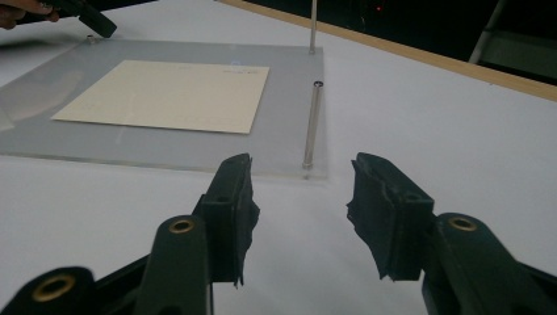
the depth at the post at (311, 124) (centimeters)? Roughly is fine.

20

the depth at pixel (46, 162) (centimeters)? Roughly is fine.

22

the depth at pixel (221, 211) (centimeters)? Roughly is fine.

7

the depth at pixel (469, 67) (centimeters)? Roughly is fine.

41

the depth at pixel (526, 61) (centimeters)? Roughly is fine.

135

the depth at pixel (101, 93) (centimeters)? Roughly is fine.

29

